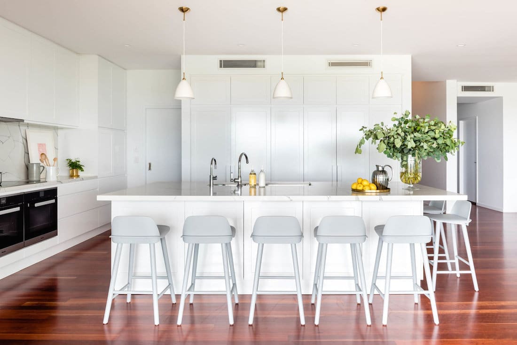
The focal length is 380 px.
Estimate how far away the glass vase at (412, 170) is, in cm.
346.7
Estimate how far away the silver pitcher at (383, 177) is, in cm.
327.0
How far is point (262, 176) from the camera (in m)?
3.71
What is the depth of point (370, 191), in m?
3.17
